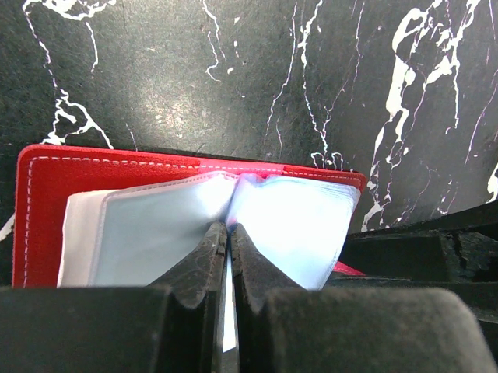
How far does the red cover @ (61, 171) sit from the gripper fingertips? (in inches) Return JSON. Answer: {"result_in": 2.8}
